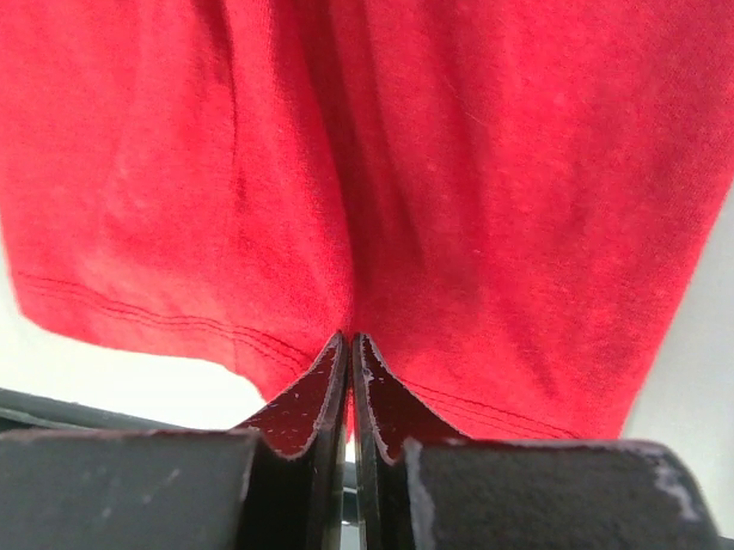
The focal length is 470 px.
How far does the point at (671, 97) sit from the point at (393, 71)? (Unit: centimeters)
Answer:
Approximately 6.9 cm.
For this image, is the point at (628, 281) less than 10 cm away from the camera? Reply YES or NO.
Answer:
NO
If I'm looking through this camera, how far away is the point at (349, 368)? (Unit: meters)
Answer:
I'd estimate 0.120 m.
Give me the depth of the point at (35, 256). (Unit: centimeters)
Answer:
The point at (35, 256) sits about 19.2 cm away.
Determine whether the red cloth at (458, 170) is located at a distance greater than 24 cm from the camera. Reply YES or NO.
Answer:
NO
